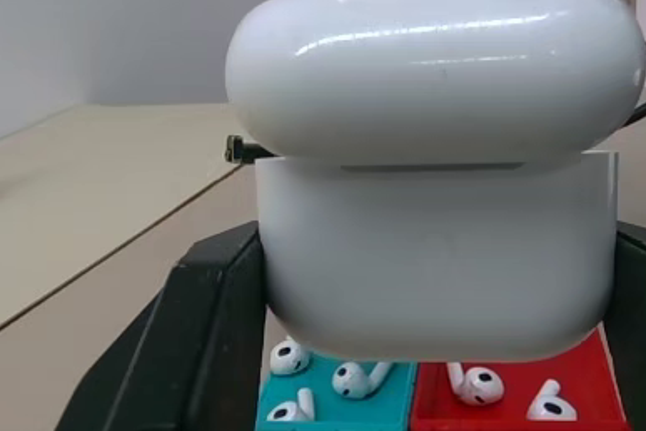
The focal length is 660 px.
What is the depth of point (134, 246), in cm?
44.7
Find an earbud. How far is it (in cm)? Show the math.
Position in the image: (479, 386)
Opposite edges: (451, 384), (503, 384)
Size in the image = 503 - 451 = 52 px
Actual size ≈ 2.0 cm
Distance = focal length · actual size / size in the image = 660 · 2.0 / 52 = 25.4 cm
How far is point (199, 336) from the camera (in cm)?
6.8
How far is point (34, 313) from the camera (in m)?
0.371
